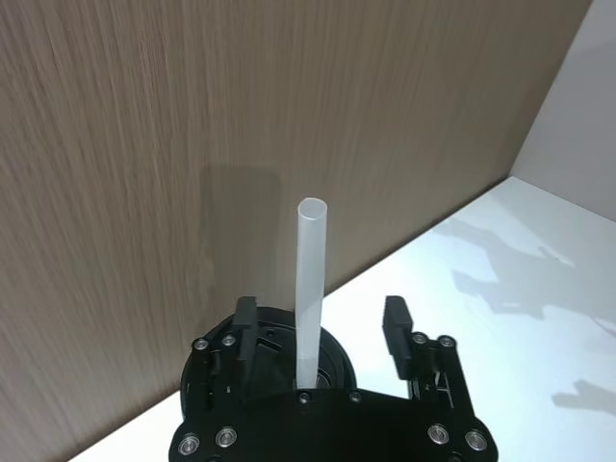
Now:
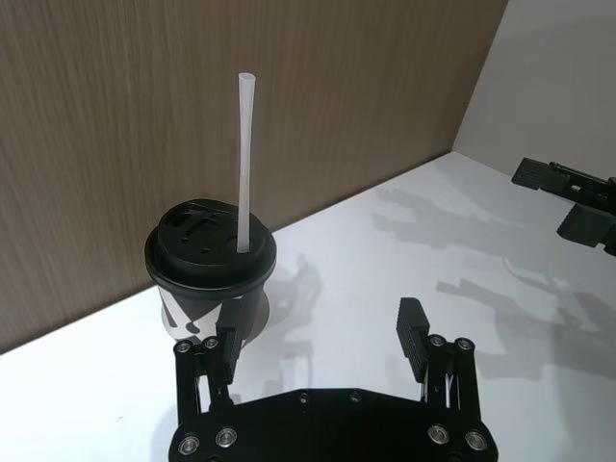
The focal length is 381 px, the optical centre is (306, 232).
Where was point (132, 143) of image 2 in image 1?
[160, 235]
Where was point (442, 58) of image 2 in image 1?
[517, 77]
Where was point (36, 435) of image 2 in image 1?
out of view
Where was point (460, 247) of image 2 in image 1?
[545, 309]
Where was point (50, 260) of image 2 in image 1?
[54, 390]
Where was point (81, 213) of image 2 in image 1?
[94, 329]
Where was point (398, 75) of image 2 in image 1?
[471, 103]
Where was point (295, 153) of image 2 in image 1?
[354, 208]
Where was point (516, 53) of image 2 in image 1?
[598, 65]
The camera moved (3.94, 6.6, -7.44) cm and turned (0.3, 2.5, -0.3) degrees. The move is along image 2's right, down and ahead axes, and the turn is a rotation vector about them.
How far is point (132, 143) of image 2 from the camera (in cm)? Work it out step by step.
Same point in image 1: (160, 235)
Lens distortion: small
Corrected for the turn = (160, 235) rotated by (-0.3, -2.5, 0.3) degrees = (141, 236)
Parallax in y = 236 - 143 = 93 px
Pixels from centre = 236 - 232 = 4 px
Depth = (focal length * move down - pixels from centre * move ahead) / parallax = (381 * 6.6 - 4 * (-7.44)) / 93 = (2514.6 - (-29.76)) / 93 = 2544.36 / 93 = 27.4 cm
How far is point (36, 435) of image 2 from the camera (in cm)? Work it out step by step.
Same point in image 1: out of view, so can't triangulate
Depth by eye ~ 24.1 cm
